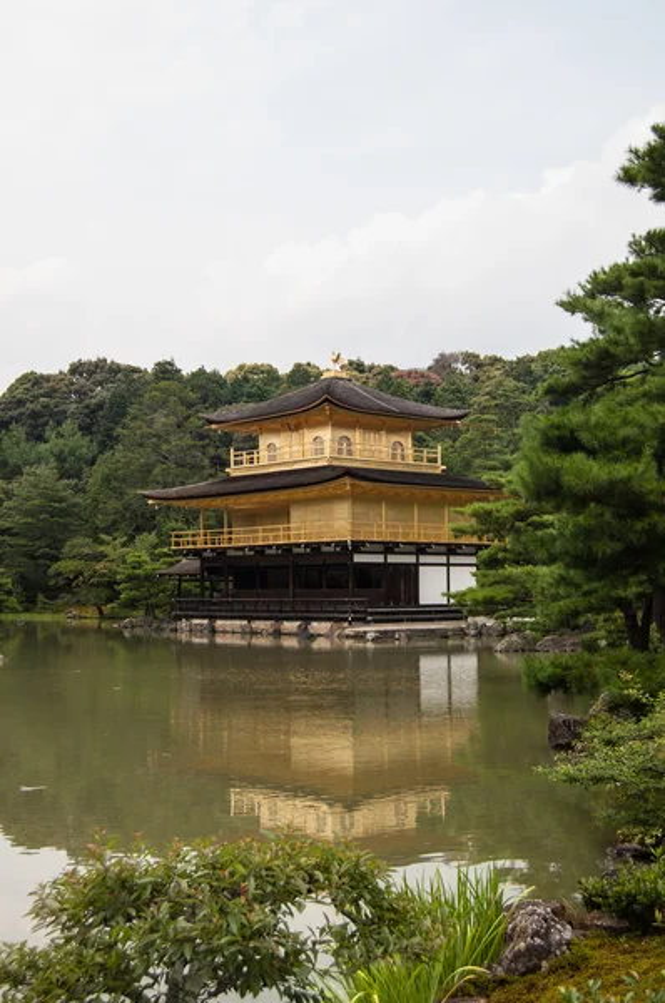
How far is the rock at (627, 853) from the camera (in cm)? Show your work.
Opposite edges: (607, 852), (652, 852)
True size ≈ 29.8 cm
Apparent size = 652 - 607 = 45 px
Focal length ≈ 1010 px
Distance = focal length × true size / apparent size = 1010 × 29.8 / 45 = 668.8 cm
